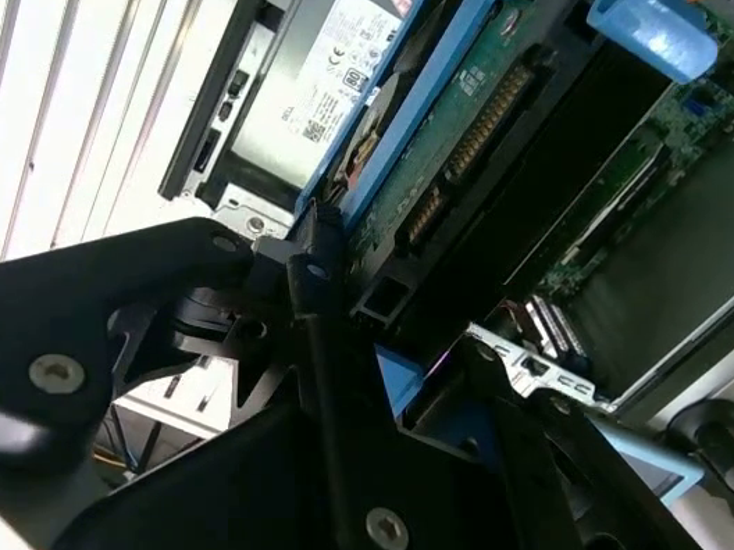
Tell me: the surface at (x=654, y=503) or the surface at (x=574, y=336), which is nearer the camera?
That's the surface at (x=654, y=503).
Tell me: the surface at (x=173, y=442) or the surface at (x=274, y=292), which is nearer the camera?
That's the surface at (x=274, y=292).
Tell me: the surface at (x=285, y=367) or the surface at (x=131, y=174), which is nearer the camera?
That's the surface at (x=285, y=367).
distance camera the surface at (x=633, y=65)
About 10 cm.
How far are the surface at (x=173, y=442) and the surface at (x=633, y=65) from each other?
Straight line: 187 cm.
